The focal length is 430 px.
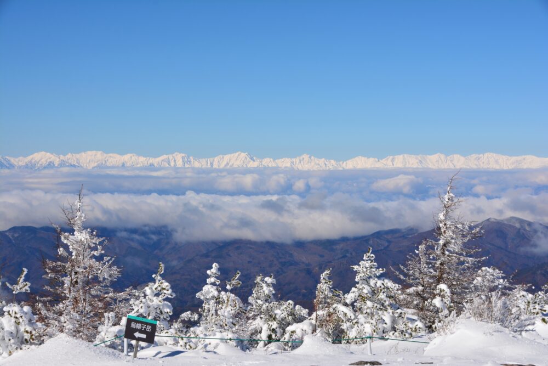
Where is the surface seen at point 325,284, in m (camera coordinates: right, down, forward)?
(3.70, 7.32, 30.83)

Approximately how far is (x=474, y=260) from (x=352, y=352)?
17115 millimetres

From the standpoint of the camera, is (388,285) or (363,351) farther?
(388,285)

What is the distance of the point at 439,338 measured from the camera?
13594 millimetres

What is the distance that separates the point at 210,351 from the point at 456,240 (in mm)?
18883

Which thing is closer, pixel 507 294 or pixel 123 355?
pixel 123 355

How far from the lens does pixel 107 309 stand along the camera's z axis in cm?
2227

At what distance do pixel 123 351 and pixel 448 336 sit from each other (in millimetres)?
11582

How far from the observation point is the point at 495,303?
49.2 ft

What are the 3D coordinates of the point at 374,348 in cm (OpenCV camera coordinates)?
(349, 575, 1490)

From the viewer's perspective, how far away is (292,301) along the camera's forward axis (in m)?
34.8

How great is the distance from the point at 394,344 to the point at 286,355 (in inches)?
196

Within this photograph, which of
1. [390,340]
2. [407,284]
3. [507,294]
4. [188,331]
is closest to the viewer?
[390,340]

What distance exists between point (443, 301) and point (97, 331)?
56.8 feet

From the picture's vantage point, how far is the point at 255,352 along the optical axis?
15.6 metres

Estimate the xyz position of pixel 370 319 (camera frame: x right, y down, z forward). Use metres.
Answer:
(4.76, 6.71, 21.02)

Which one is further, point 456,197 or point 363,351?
point 456,197

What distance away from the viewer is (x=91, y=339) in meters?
18.8

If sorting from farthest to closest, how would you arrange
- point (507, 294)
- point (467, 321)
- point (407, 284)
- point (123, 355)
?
point (407, 284), point (507, 294), point (467, 321), point (123, 355)

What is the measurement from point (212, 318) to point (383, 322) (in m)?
11.1

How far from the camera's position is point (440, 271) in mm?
26844

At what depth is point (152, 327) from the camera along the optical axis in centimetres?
1134

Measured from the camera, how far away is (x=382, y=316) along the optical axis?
21672 mm
